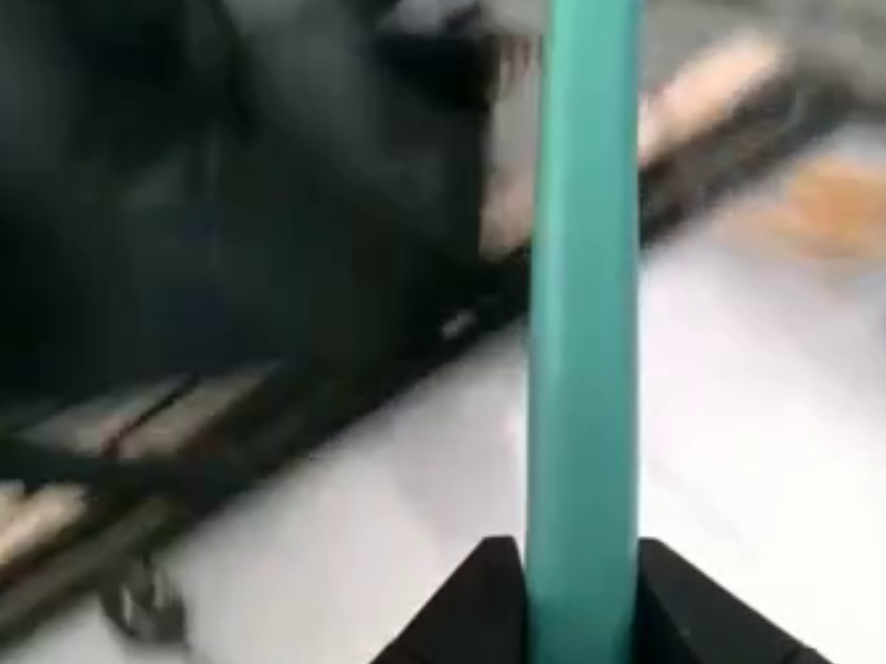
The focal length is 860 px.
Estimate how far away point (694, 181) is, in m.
0.59
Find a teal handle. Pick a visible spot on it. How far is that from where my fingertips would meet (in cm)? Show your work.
Where the fingertips would meet: pixel (570, 578), depth ≈ 10.9 cm
Teal handle: pixel (580, 482), depth ≈ 8.6 cm
Forward = object depth - fingertip depth = 8.6 - 10.9 = -2.3 cm
Right of the fingertips ≈ -0.1 cm
Down from the fingertips ≈ -1.3 cm
Straight-line distance = √(forward² + right² + down²) = √((-2.3)² + (-0.1)² + (-1.3)²) = 2.6 cm
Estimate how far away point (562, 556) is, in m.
0.09
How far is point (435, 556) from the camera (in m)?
0.46
